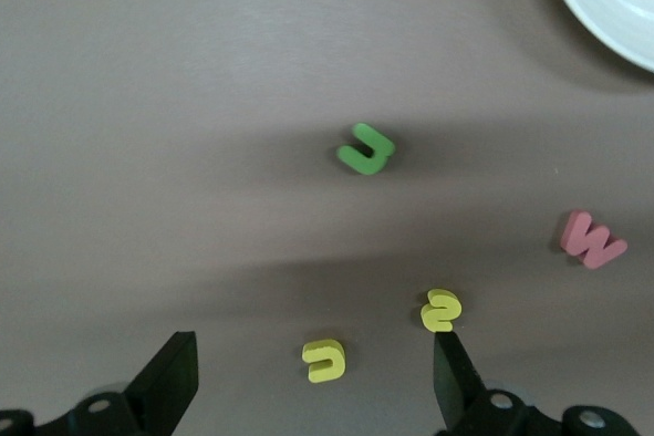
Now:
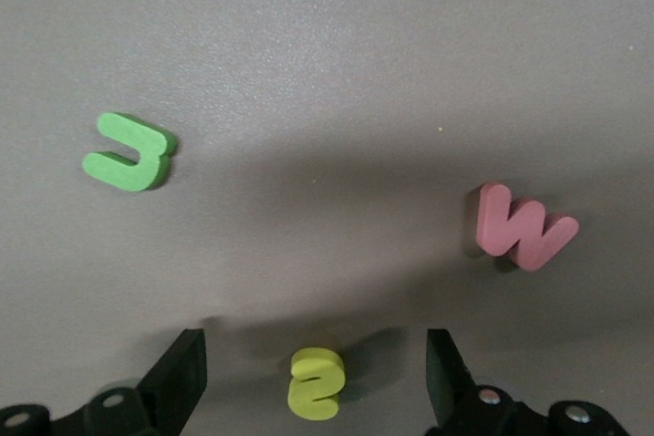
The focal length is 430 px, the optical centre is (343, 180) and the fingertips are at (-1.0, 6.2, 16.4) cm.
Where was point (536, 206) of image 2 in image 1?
[604, 229]
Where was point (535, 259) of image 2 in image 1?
[595, 262]
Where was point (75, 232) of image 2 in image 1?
[317, 192]
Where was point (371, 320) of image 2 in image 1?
[481, 279]
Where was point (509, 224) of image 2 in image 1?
[585, 238]
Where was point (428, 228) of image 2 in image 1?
[533, 229]
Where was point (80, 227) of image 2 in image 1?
[321, 189]
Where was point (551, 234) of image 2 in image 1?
[609, 248]
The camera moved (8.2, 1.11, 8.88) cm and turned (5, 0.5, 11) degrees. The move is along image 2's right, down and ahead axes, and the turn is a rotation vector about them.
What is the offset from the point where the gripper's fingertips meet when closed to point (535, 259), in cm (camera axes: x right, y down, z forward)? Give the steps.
Match in image 1: (595, 262)
Lens distortion: small
Without the rotation = (595, 262) rotated by (-5, -0.5, -11) degrees = (609, 251)
Disparity in x = 609 − 535 = 74 px
Pixels from centre = 609 − 343 = 266 px
Depth = (focal length × move right − pixels from centre × move ahead) / disparity = (430 × 8.2 − 266 × 8.88) / 74 = (3526 − 2362.08) / 74 = 1163.92 / 74 = 15.7 cm
Right of the camera = (x − centre x) × depth / focal length = (535 − 343) × 15.7 / 430 = 7.0 cm
Down from the camera = (y − centre y) × depth / focal length = (259 − 180) × 15.7 / 430 = 2.9 cm
From the fingertips = (right, down, depth) − fingertips = (7.0, 2.9, 15.7) − (-1.0, 6.2, 16.4) = (8.0, -3.3, -0.7) cm
Would the fingertips close on that exact spot? no
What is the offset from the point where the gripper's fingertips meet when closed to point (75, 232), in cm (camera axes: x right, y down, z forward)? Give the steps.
Match in image 1: (317, 192)
Lens distortion: small
Without the rotation = (317, 192) rotated by (-5, -0.5, -11) degrees = (319, 235)
Disparity in x = 319 − 75 = 244 px
Pixels from centre = 319 − 343 = -24 px
Depth = (focal length × move right − pixels from centre × move ahead) / disparity = (430 × 8.2 − (-24) × 8.88) / 244 = (3526 − (-213.12)) / 244 = 3739.12 / 244 = 15.3 cm
Right of the camera = (x − centre x) × depth / focal length = (75 − 343) × 15.3 / 430 = -9.5 cm
Down from the camera = (y − centre y) × depth / focal length = (232 − 180) × 15.3 / 430 = 1.9 cm
From the fingertips = (right, down, depth) − fingertips = (-9.5, 1.9, 15.3) − (-1.0, 6.2, 16.4) = (-8.5, -4.3, -1.1) cm
Would the fingertips close on that exact spot? no
